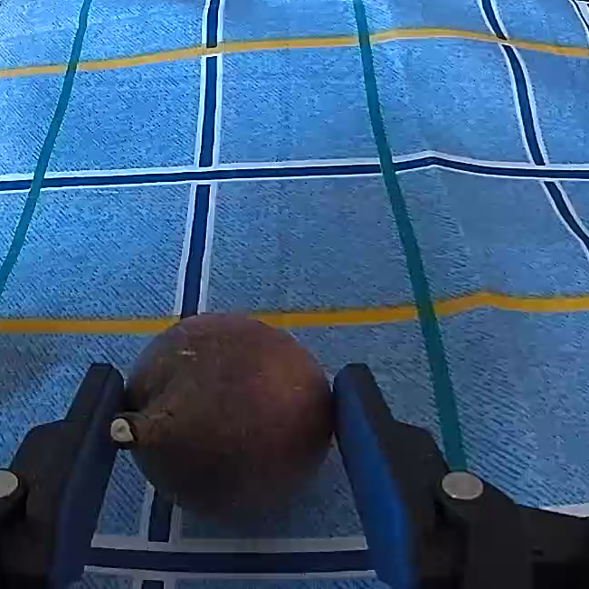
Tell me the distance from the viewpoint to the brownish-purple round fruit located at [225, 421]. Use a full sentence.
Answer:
The z-distance from the camera to the brownish-purple round fruit located at [225, 421] is 10.2 cm.
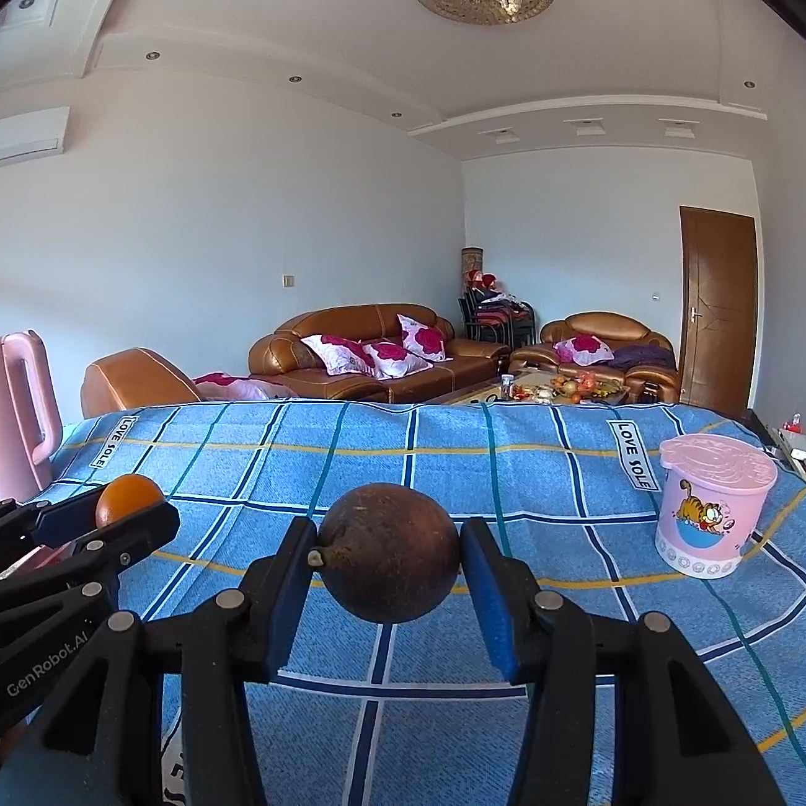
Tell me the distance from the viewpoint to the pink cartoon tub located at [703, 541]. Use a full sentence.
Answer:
The z-distance from the camera to the pink cartoon tub located at [703, 541] is 18.6 cm.
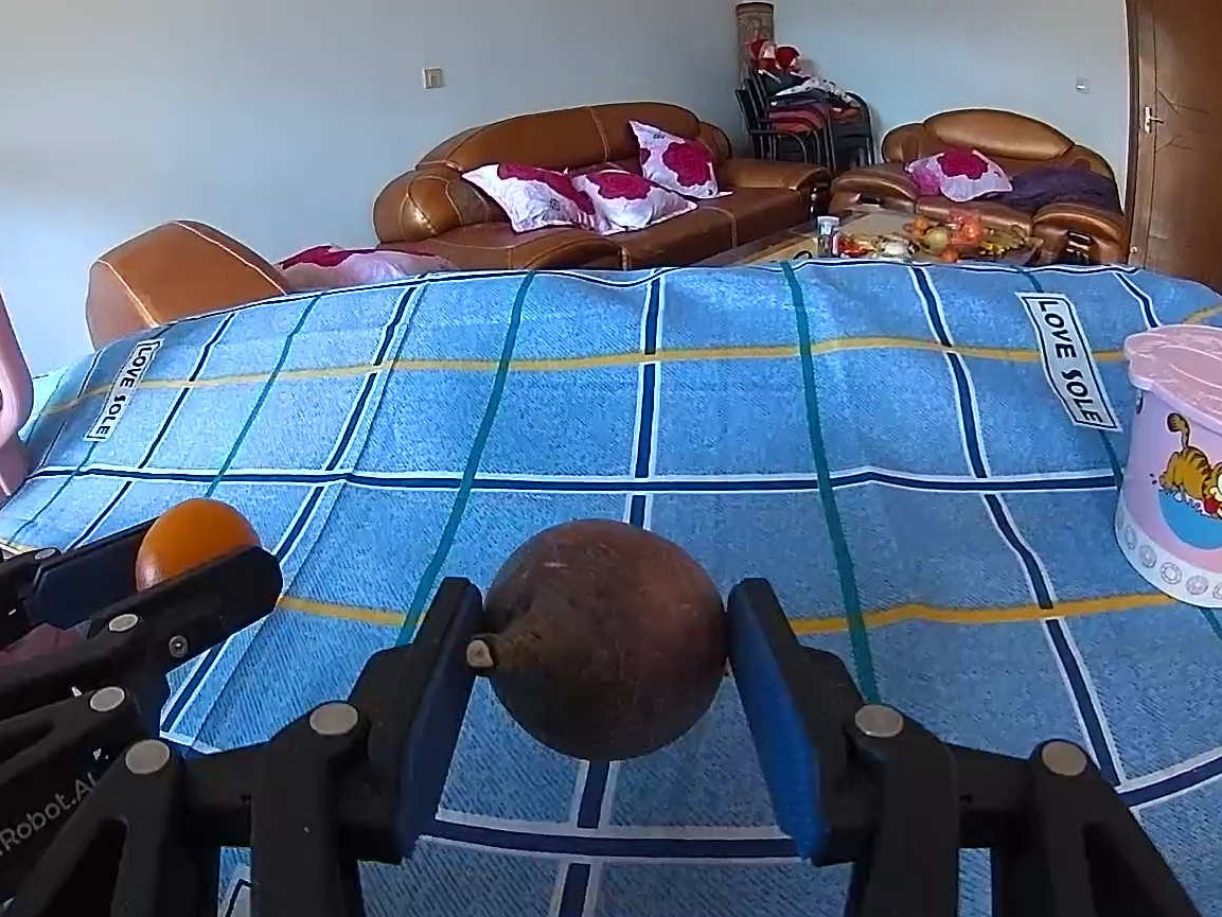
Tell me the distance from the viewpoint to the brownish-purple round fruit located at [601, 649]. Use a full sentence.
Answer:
The z-distance from the camera to the brownish-purple round fruit located at [601, 649] is 10.2 cm.
